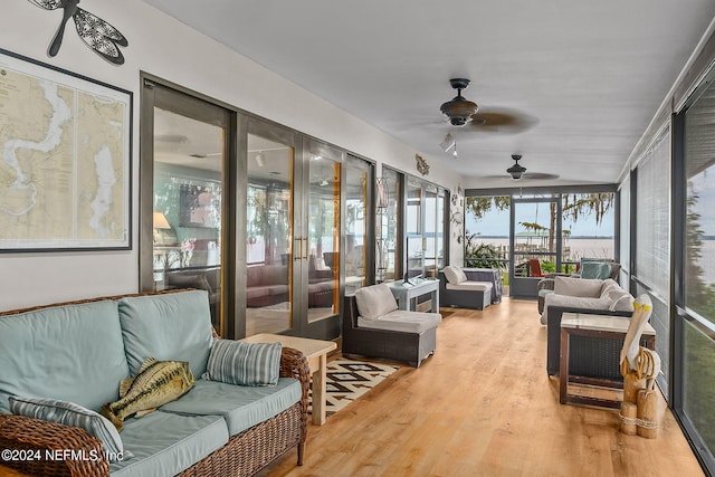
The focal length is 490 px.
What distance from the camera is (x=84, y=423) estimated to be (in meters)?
1.73

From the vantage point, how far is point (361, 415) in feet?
11.4

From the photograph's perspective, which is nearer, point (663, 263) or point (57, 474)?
point (57, 474)

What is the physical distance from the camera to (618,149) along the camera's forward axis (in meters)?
6.88

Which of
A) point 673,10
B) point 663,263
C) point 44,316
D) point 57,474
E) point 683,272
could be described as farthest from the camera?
point 663,263

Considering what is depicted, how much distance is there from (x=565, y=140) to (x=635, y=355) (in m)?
3.96

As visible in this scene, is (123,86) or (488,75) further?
(488,75)

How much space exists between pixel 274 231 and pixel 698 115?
333 centimetres

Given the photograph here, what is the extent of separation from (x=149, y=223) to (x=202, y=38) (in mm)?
1375

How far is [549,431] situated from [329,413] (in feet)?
4.91

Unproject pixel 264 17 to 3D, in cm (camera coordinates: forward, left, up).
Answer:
(311, 59, 141)

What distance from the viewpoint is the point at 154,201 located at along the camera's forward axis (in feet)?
10.4

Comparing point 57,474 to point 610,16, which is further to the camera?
point 610,16

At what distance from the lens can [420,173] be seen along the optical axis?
792 cm

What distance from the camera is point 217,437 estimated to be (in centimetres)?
212

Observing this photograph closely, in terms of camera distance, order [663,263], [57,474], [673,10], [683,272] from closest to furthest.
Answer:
[57,474], [673,10], [683,272], [663,263]

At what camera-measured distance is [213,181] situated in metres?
3.71

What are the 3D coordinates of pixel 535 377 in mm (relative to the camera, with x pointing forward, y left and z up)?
(4527, -1654, -1285)

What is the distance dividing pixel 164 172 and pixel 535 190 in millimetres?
9119

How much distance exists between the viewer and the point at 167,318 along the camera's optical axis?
2.69 metres

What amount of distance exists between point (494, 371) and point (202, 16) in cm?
389

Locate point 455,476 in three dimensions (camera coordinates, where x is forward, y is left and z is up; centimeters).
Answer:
(261, -52, -127)

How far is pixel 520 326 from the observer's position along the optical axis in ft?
23.4
